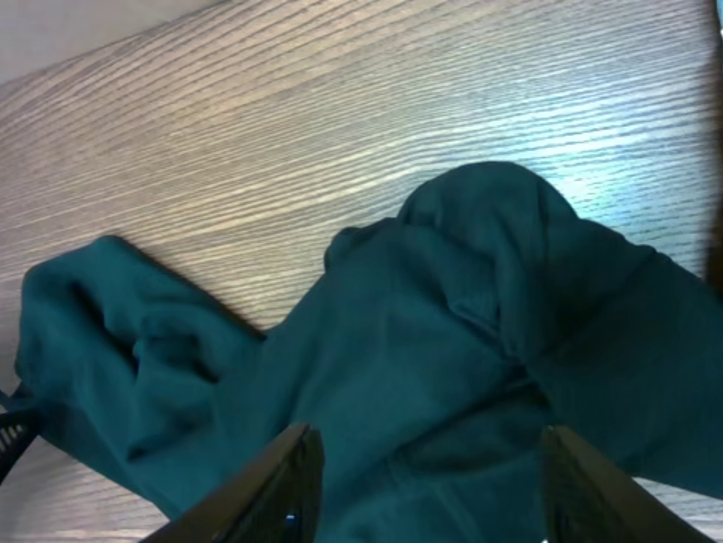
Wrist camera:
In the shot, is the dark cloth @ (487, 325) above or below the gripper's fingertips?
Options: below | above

above

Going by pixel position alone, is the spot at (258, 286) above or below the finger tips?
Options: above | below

above

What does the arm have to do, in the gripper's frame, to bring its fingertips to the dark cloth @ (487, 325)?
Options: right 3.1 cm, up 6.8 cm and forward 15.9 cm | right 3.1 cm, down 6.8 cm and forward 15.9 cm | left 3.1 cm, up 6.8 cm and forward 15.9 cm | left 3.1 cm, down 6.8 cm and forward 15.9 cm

right 3.1 cm, down 6.8 cm and forward 15.9 cm

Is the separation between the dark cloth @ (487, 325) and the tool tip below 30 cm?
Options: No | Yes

Yes

